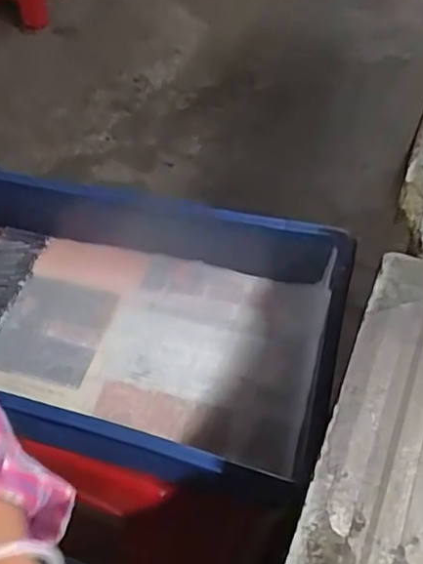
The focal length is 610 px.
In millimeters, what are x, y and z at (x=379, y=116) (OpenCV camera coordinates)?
(322, -316, 1345)

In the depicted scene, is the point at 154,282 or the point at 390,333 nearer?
the point at 390,333

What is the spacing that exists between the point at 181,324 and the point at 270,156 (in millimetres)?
1031

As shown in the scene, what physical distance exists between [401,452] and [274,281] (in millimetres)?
320

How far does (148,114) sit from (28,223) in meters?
0.98

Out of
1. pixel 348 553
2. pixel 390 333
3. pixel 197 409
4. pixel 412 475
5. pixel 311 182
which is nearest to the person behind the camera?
pixel 348 553

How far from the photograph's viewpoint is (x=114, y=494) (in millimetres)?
514

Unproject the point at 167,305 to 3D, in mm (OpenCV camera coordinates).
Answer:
(-47, 26, 638)

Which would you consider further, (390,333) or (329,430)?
(390,333)

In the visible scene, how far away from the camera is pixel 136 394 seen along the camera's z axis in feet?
1.85

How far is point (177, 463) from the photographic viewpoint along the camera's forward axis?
458 millimetres

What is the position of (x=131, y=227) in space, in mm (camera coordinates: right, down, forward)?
(-87, -55, 661)

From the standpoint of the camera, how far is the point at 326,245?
61.9cm

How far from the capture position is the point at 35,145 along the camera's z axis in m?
1.70

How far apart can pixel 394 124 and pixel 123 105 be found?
0.71m

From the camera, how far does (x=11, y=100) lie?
1.74 metres

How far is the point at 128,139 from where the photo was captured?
63.51 inches

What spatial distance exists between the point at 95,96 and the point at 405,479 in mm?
1559

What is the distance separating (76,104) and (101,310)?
3.865 feet

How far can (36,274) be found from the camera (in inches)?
25.54

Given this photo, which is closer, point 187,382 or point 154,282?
point 187,382

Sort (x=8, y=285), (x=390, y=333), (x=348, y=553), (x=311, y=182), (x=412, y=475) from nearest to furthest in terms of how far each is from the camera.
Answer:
(x=348, y=553) < (x=412, y=475) < (x=390, y=333) < (x=8, y=285) < (x=311, y=182)

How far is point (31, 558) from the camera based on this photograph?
0.766 ft
